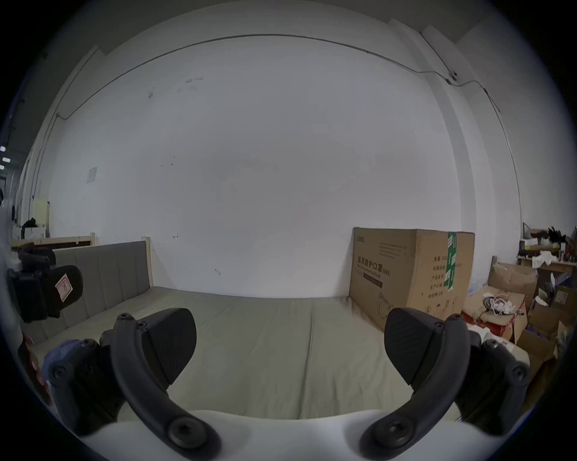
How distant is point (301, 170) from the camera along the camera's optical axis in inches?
43.13

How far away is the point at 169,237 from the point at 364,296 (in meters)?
1.36

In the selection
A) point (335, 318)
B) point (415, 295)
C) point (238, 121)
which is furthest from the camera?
point (238, 121)

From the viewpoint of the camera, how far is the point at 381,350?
0.51 metres

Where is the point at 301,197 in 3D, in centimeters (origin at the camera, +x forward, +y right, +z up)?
(110.1, 8.7, 21.7)

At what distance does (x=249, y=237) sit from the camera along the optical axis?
1.08 metres

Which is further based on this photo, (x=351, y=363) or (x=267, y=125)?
(x=267, y=125)

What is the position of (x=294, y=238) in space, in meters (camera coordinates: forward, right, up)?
(1.104, 0.041, -0.050)

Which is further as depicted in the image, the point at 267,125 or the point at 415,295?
the point at 267,125

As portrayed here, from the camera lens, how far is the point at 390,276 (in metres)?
0.68

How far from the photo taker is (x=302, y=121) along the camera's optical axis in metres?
1.08

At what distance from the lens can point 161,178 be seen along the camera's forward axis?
1.03 meters

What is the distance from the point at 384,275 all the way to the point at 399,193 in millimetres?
741

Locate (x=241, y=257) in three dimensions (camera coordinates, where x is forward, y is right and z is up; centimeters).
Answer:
(108.3, -30.9, -17.7)

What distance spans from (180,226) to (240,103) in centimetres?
104.1

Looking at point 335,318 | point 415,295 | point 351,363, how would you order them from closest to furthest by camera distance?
point 351,363, point 415,295, point 335,318

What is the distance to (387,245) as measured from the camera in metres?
0.73

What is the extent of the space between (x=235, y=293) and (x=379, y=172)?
134.8cm

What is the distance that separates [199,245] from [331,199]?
94.6 cm

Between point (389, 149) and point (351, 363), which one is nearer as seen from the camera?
point (351, 363)

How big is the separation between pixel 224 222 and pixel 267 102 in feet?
3.19

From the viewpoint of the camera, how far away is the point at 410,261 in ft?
1.82

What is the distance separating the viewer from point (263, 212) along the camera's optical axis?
1088mm
